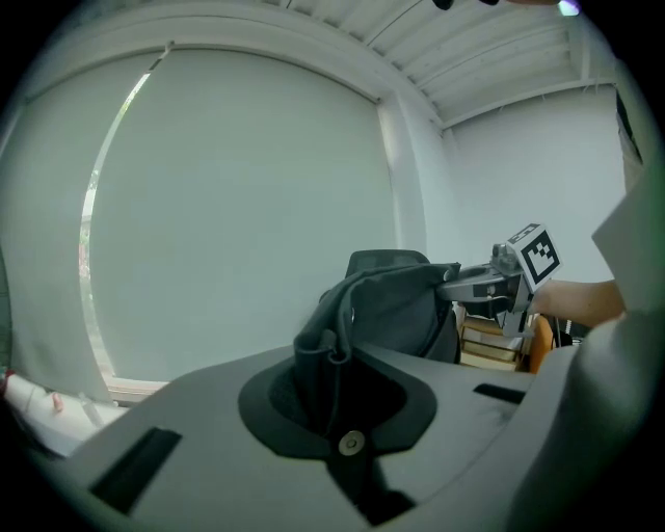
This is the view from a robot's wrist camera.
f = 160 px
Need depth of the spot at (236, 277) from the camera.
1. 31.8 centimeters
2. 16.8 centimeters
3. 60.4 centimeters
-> 3
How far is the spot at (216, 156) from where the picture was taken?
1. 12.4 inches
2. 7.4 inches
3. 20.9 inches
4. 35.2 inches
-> 3
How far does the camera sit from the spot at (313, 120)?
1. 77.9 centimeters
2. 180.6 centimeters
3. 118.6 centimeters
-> 1
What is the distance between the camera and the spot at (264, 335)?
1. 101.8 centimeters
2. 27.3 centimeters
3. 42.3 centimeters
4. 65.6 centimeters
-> 4
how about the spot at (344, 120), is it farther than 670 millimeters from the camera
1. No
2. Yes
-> 2
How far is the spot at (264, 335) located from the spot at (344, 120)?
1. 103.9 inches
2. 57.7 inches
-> 2
